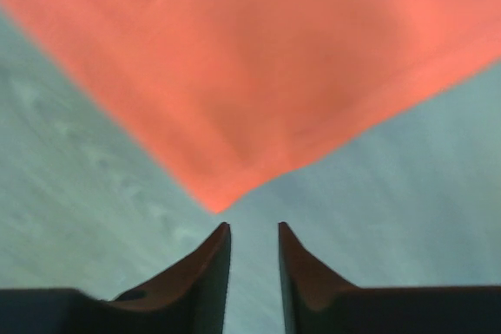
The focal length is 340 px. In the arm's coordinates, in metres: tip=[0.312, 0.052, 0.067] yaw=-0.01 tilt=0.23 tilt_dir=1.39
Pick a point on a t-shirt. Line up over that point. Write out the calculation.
T-shirt: pixel (273, 61)
Spot straight below the gripper: (252, 171)
Error right in the picture ≈ 0.010 m
Error up in the picture ≈ 0.059 m
Picture right, in the arm's axes = (cos(yaw), sin(yaw)) = (cos(-0.01), sin(-0.01)) = (1.000, -0.010)
Picture up, in the arm's axes = (-sin(yaw), cos(yaw)) = (0.010, 1.000)
Move = error right * picture right + error up * picture up = 0.010 * (1.000, -0.010) + 0.059 * (0.010, 1.000) = (0.011, 0.059) m
Target = tip + move = (0.312, 0.052) + (0.011, 0.059) = (0.323, 0.111) m
Distance to move = sqrt(0.011^2 + 0.059^2) = 0.060 m
Lined up before moving (within 0.02 m)? 0.060 >= 0.02, so no
